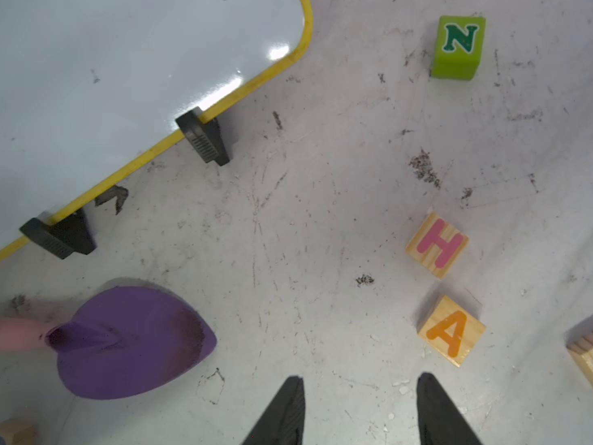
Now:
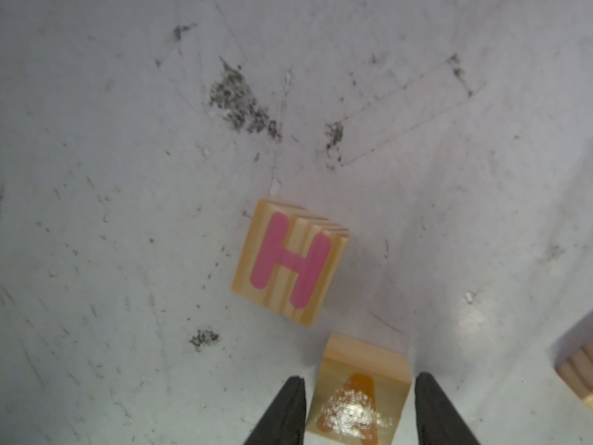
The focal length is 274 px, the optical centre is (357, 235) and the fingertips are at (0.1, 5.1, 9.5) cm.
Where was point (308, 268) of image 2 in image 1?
[448, 249]
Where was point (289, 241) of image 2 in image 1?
[442, 233]
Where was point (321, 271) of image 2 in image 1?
[454, 251]
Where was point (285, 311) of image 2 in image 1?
[430, 267]
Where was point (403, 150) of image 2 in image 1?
[500, 208]
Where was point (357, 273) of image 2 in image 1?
[464, 263]
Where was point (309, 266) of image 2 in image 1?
[449, 247]
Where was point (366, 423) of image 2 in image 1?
[454, 342]
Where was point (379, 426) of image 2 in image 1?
[460, 347]
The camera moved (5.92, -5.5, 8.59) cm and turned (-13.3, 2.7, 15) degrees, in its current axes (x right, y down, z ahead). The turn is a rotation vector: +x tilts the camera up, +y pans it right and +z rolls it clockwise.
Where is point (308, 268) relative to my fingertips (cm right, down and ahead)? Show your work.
In image 1: (448, 249)
Lens distortion: small
With the camera's turn undone = (448, 249) rotated by (13.3, -2.7, -15) degrees = (428, 163)
Disparity in x = 428 - 308 = 120 px
Pixels from centre = 428 - 357 = 71 px
Depth = (focal length * move right - pixels from centre * move ahead) / disparity = (274 * 5.92 - 71 * 8.59) / 120 = (1622.08 - 609.89) / 120 = 1012.19 / 120 = 8.4 cm
Right of the camera = (x - centre x) * depth / focal length = (308 - 357) * 8.4 / 274 = -1.5 cm
Down from the camera = (y - centre y) * depth / focal length = (268 - 235) * 8.4 / 274 = 1.0 cm
Offset = (right, down, depth) - fingertips = (-1.5, 1.0, 8.4) - (0.1, 5.1, 9.5) = (-1.6, -4.1, -1.1) cm
Between the fingers? no
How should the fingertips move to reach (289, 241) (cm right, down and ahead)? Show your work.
In image 1: (442, 233)
Lens distortion: small
With the camera's turn undone = (442, 233) rotated by (13.3, -2.7, -15) degrees = (419, 148)
Disparity in x = 419 - 289 = 130 px
Pixels from centre = 419 - 357 = 62 px
Depth = (focal length * move right - pixels from centre * move ahead) / disparity = (274 * 5.92 - 62 * 8.59) / 130 = (1622.08 - 532.58) / 130 = 1089.5 / 130 = 8.4 cm
Right of the camera = (x - centre x) * depth / focal length = (289 - 357) * 8.4 / 274 = -2.1 cm
Down from the camera = (y - centre y) * depth / focal length = (241 - 235) * 8.4 / 274 = 0.2 cm
Offset = (right, down, depth) - fingertips = (-2.1, 0.2, 8.4) - (0.1, 5.1, 9.5) = (-2.2, -4.9, -1.1) cm
Between the fingers? no
